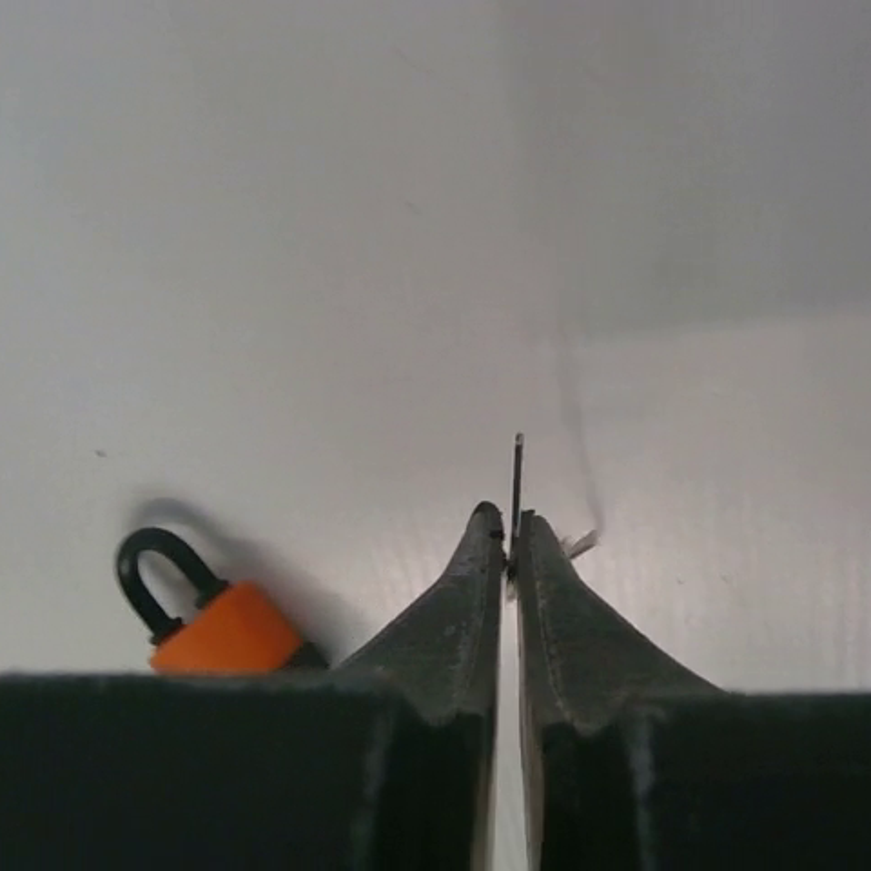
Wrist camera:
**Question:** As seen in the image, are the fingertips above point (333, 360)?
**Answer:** No.

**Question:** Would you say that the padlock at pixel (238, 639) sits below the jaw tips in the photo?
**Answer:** Yes.

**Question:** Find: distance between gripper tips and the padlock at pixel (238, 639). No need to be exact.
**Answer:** 11cm.

